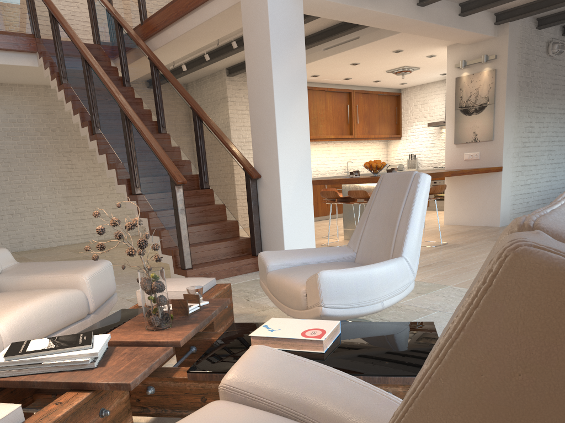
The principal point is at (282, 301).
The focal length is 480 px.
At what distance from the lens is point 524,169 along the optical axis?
7749mm

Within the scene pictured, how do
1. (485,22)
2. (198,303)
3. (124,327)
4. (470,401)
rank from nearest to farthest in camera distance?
(470,401) < (124,327) < (198,303) < (485,22)

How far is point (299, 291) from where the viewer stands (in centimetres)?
270

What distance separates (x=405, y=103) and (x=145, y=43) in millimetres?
7020

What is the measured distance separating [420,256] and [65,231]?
6.86 metres

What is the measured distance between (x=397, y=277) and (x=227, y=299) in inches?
38.5

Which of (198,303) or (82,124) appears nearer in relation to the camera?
(198,303)

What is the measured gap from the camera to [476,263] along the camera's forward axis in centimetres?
500

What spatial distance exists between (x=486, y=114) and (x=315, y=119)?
378 cm

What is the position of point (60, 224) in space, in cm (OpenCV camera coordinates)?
(-421, -146, 915)

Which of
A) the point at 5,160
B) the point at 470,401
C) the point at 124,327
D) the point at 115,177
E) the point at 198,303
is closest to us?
the point at 470,401

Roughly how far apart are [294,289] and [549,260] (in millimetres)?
2436

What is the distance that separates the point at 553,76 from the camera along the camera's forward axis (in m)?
7.86

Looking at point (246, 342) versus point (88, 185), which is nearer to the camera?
point (246, 342)

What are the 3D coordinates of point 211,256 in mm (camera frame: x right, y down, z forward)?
(-785, -485, 5287)

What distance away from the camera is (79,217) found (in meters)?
9.34

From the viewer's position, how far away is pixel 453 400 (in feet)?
1.23

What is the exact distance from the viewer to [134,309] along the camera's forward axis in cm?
286

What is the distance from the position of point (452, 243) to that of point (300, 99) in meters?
2.81

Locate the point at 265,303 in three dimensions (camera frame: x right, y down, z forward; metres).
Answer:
(-0.14, 0.02, 4.03)

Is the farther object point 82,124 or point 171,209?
point 82,124

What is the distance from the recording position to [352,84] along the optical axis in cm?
1046

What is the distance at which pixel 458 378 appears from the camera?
1.22ft
